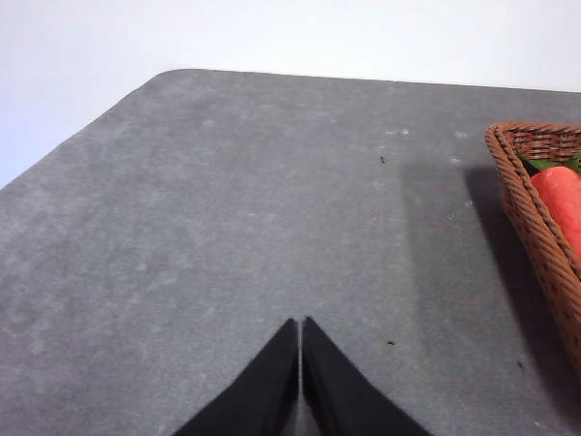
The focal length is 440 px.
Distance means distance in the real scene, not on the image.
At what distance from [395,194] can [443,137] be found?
162 mm

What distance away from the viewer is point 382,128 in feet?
1.815

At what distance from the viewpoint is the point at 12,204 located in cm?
39.4

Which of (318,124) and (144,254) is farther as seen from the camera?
(318,124)

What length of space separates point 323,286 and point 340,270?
0.022 meters

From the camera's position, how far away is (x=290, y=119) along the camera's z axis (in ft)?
1.873

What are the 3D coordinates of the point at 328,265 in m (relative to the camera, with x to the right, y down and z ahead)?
(0.029, 0.036, 0.328)

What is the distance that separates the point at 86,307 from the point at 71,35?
61.2 centimetres

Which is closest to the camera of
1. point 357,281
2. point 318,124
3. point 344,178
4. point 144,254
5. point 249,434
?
point 249,434

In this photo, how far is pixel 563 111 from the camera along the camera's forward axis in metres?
0.608

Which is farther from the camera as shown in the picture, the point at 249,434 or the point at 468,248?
the point at 468,248

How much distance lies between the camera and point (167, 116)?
0.575 metres

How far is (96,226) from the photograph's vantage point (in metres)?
0.368

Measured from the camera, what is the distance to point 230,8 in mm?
689

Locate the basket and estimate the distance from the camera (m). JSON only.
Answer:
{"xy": [550, 258], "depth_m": 0.241}

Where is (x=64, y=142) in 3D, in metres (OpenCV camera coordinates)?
(-0.253, -0.084, 0.502)

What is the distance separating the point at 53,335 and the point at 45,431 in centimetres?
6.5

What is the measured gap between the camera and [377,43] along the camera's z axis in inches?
27.02
